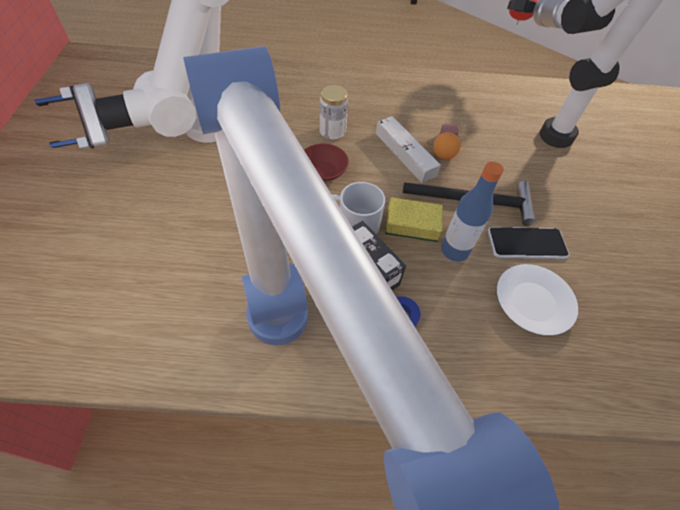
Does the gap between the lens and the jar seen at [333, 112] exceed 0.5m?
Yep
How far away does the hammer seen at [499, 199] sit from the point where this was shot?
It's about 0.931m away.
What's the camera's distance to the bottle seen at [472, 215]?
Roughly 0.746m.
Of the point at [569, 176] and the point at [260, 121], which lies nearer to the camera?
The point at [260, 121] is nearer.
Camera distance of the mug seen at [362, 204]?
The mug seen at [362, 204] sits about 0.915m away.
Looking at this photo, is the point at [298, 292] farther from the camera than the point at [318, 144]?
Nope
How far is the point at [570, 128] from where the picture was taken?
I'd estimate 1.041m.
